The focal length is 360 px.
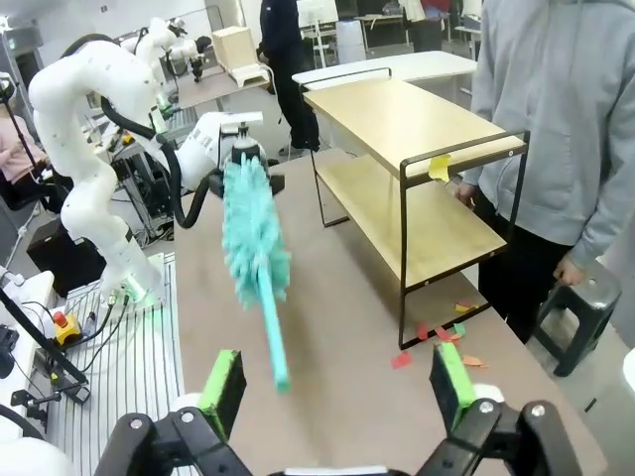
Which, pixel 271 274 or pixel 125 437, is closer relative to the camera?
pixel 125 437

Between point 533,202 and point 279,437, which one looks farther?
point 533,202

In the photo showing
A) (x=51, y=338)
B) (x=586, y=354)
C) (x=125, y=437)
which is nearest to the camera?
(x=125, y=437)

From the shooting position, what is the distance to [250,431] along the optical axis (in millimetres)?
527

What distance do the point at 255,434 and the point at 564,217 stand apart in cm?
75.5

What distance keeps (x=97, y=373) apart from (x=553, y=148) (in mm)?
1223

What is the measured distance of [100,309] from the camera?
97.3cm

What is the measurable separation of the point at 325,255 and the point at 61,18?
6.61 meters

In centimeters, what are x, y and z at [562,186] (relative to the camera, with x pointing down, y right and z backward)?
(-12.2, 51.8, -62.2)

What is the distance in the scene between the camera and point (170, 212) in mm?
2484

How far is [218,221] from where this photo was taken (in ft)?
3.25

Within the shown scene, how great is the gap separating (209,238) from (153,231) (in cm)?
181.7

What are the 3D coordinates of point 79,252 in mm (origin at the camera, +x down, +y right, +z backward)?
(49, -1547, -1995)

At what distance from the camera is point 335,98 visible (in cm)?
61.5

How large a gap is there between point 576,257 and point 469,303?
342 mm

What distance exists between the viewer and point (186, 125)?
7.279 feet

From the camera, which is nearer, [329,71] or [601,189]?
[601,189]

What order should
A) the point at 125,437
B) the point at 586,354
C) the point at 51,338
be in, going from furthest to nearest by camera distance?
the point at 586,354 → the point at 51,338 → the point at 125,437

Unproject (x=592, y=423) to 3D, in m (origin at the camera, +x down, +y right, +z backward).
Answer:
(0.719, 1.112, -0.990)

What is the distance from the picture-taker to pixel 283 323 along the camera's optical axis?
0.69m

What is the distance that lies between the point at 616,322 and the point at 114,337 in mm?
2066

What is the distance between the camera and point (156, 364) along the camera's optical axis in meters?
0.81

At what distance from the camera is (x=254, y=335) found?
67.9 centimetres
